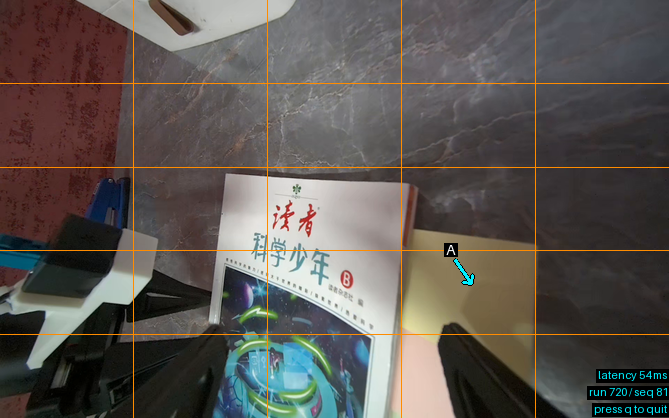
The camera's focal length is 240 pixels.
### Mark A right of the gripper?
Yes

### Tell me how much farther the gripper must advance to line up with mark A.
~0.032 metres

